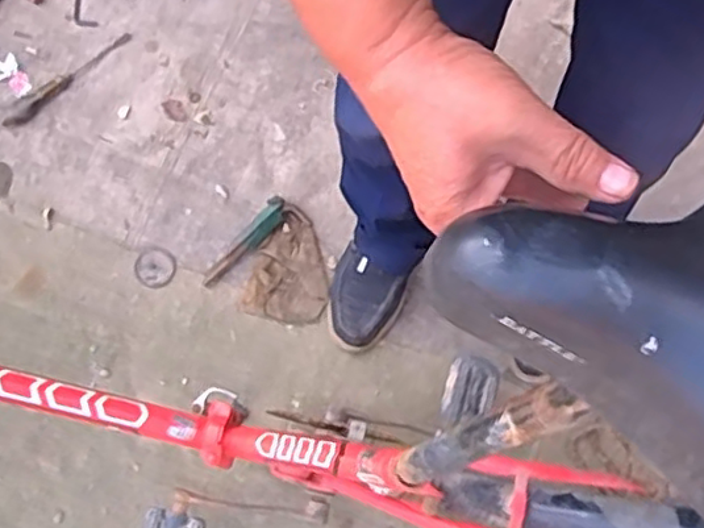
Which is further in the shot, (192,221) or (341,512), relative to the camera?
(192,221)

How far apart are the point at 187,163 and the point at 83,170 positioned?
0.157 meters

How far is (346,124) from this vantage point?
2.512 ft

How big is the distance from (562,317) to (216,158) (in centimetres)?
92.4

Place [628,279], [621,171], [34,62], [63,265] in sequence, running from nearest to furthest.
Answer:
[628,279]
[621,171]
[63,265]
[34,62]

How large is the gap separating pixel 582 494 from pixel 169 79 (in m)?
0.823

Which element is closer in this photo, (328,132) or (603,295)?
(603,295)

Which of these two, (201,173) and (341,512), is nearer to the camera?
(341,512)

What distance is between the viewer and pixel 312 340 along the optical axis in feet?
3.517

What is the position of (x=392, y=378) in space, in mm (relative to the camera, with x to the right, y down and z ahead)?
(56, 159, 1043)

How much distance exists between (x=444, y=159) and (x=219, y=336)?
77.2 centimetres

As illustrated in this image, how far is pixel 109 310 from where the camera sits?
106.9 cm

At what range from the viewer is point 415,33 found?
32.5 cm

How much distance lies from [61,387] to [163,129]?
1.695 feet

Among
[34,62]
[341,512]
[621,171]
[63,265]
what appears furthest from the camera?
[34,62]

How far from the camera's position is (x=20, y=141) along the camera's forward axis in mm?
1113

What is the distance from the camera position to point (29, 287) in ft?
3.528

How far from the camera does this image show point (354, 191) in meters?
0.929

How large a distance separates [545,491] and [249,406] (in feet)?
1.367

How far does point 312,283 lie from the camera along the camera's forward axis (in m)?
1.079

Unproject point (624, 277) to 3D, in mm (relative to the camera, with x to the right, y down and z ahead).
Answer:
(100, 5, 279)

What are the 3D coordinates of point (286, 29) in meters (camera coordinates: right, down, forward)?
(-0.103, -0.364, 1.178)

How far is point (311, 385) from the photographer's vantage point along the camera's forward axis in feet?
3.427
